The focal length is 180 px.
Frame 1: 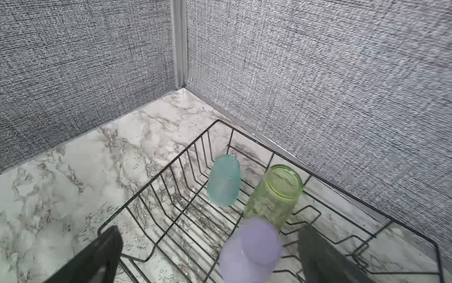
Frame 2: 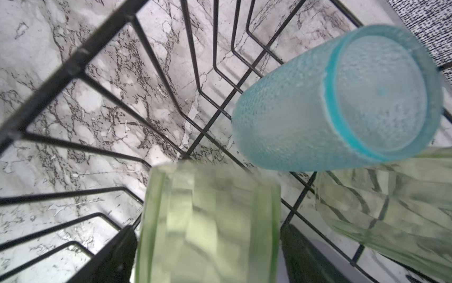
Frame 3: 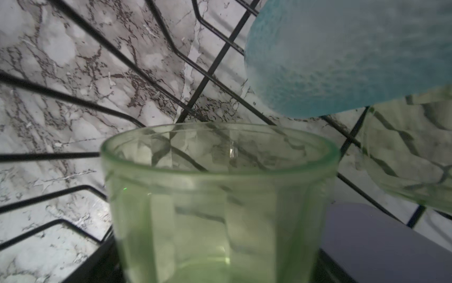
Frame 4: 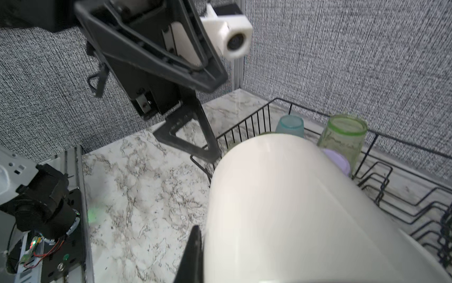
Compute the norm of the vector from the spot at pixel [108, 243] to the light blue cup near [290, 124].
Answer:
Estimated: 464 mm.
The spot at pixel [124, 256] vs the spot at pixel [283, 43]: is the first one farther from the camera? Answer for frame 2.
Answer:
No.
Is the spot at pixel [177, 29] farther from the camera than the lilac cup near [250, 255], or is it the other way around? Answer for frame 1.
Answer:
It would be the spot at pixel [177, 29].
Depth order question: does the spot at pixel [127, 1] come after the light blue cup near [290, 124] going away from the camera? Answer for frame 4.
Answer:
No.
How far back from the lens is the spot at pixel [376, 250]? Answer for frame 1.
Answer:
Looks like 431 mm.
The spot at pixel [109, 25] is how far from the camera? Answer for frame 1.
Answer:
Roughly 480 mm.
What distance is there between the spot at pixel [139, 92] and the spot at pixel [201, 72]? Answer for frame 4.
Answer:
roughly 85 mm
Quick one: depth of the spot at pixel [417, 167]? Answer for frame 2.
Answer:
Looks like 121 mm.
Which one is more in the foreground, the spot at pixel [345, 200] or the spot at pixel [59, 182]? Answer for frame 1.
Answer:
It looks like the spot at pixel [59, 182] is nearer.
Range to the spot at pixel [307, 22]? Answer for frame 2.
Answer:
Close to 218 mm.
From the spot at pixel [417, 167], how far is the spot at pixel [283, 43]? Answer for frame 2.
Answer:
The distance is about 157 mm.
